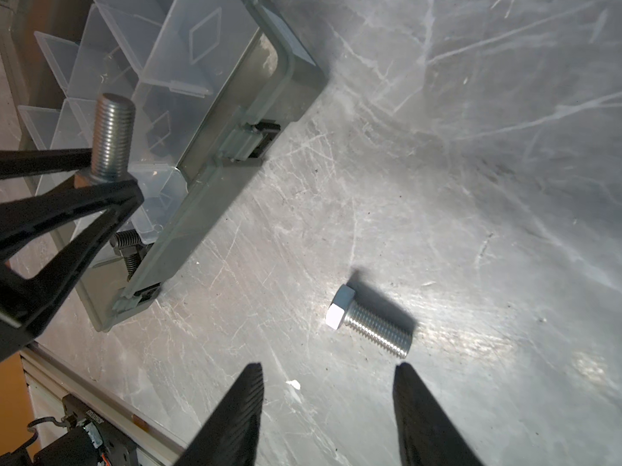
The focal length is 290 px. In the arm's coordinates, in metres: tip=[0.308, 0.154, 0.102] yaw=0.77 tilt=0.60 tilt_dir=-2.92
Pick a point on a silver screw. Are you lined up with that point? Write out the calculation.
Silver screw: at (347, 311)
Going straight down, the gripper lands at: (401, 280)
Gap right in the image ≈ -0.025 m
Gap up in the image ≈ -0.016 m
Image right, in the arm's axes = (cos(yaw), sin(yaw)) = (cos(0.77), sin(0.77)) = (0.718, 0.696)
Image up, in the arm's axes = (-sin(yaw), cos(yaw)) = (-0.696, 0.718)
Move = gap right · image right + gap up · image up = -0.025 · (0.718, 0.696) + (-0.016) · (-0.696, 0.718) = (-0.007, -0.029) m
New position = tip + move = (0.308, 0.154) + (-0.007, -0.029) = (0.301, 0.125) m
Distance to move = √((-0.007)² + (-0.029)²) = 0.030 m
Lined up (within 0.02 m)? 0.030 ≥ 0.02, so no
